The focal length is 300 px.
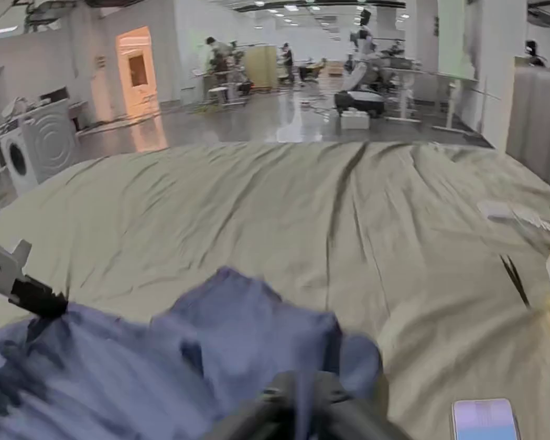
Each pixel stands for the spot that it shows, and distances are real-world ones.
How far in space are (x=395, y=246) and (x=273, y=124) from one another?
380.4cm

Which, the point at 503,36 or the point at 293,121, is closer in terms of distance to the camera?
the point at 503,36

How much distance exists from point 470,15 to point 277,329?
175.78 inches

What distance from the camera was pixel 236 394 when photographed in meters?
0.221

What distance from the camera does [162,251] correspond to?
1.651 feet

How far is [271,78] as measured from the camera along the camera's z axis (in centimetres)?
690.3

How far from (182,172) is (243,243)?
1.526 ft

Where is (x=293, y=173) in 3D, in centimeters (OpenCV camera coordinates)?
(4.8, -12.2, 76.7)

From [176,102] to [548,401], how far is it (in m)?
7.746

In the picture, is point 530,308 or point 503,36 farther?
point 503,36

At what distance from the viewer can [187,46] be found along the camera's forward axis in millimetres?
6329

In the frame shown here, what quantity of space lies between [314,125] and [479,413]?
3.791 meters

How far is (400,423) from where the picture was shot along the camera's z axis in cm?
21.5

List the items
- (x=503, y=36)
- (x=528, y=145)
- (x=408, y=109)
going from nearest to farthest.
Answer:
(x=528, y=145) < (x=503, y=36) < (x=408, y=109)

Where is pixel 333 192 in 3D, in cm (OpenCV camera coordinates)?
(12.8, -6.3, 64.9)

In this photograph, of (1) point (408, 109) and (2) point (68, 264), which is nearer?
(2) point (68, 264)

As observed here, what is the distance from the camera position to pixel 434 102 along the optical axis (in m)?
4.702

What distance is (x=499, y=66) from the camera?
2.124m

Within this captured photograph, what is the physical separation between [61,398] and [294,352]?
0.248m

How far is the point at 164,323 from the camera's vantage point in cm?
32.3

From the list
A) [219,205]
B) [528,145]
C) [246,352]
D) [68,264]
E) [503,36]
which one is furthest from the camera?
[503,36]

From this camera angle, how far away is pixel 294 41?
6.663m

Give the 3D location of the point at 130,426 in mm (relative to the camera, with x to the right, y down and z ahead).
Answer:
(-132, 174, 199)
